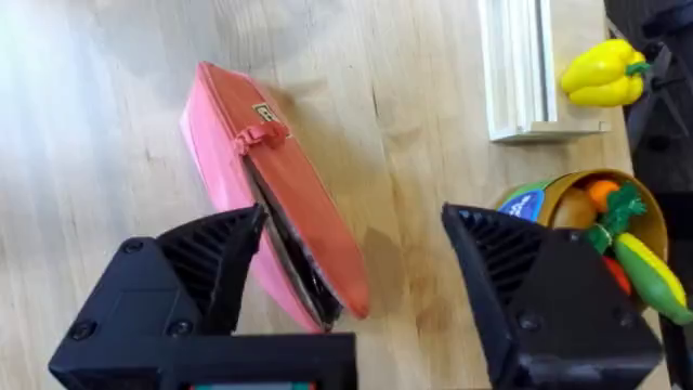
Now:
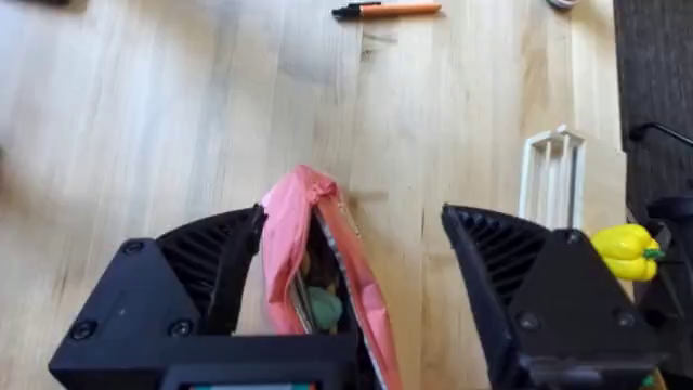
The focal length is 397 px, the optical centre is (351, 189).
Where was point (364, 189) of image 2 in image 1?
[297, 80]
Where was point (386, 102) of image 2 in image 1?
out of view
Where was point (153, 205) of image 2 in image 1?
[56, 162]
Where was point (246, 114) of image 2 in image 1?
[128, 27]
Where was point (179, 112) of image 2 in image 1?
[44, 45]
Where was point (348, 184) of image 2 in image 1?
[276, 79]
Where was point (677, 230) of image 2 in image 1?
[675, 46]
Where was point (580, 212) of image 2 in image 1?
[551, 44]
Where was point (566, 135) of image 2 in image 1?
out of view
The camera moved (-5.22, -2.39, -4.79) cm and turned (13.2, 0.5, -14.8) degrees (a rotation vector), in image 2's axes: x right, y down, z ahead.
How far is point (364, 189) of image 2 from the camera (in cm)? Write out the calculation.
Same point in image 1: (297, 80)
Lens distortion: small
Without the rotation = (297, 80) rotated by (-13.2, -0.5, 14.8) degrees = (313, 163)
Parallax in x = 313 - 364 = -51 px
Pixels from centre = 313 - 351 = -38 px
Depth = (focal length × move right - pixels from centre × move ahead) / parallax = (397 × (-5.22) - (-38) × (-4.79)) / (-51) = (-2072.34 - 182.02) / (-51) = -2254.36 / (-51) = 44.2 cm
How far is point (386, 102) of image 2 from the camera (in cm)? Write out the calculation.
Same point in image 1: out of view, so can't triangulate
Depth by eye ≈ 46.4 cm
